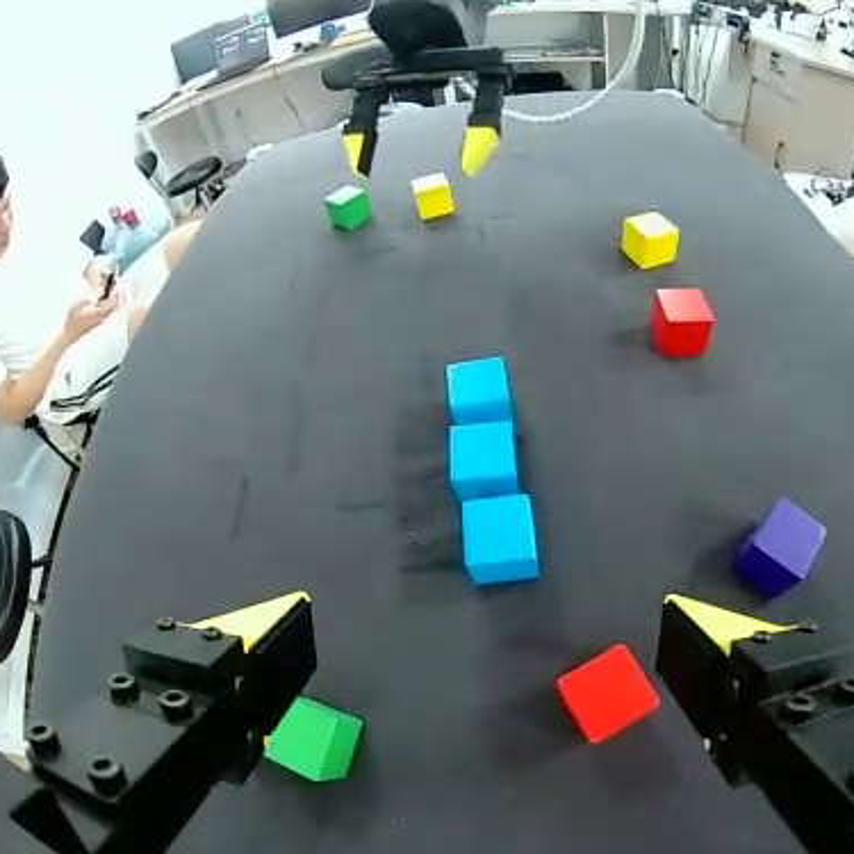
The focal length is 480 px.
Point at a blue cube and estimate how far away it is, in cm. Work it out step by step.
Location: (499, 547)
Endpoints: (494, 497), (504, 581)
Span in the image = √((504 − 494)² + (581 − 497)²) = 85 px
True span ≈ 3.7 cm
Depth = focal length × true span ÷ span in the image = 480 × 3.7 ÷ 85 = 20.9 cm
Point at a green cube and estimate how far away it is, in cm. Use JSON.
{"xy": [313, 741], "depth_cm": 15.3}
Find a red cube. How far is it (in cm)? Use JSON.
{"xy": [606, 691], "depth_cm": 15.5}
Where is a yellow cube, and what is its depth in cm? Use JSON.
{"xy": [652, 240], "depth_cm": 30.7}
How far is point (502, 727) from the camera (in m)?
0.176
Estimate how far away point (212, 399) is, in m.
0.306
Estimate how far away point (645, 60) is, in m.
2.071
